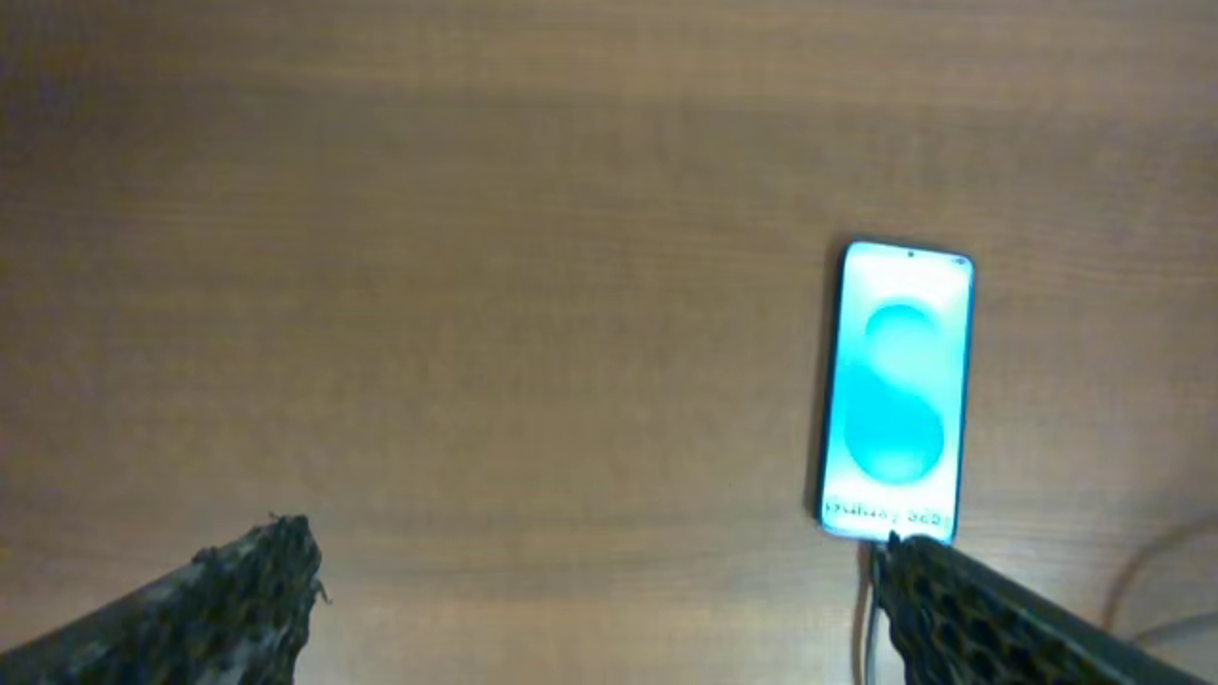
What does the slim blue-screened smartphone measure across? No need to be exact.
approx. 8 cm
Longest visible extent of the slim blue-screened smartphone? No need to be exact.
approx. 16 cm
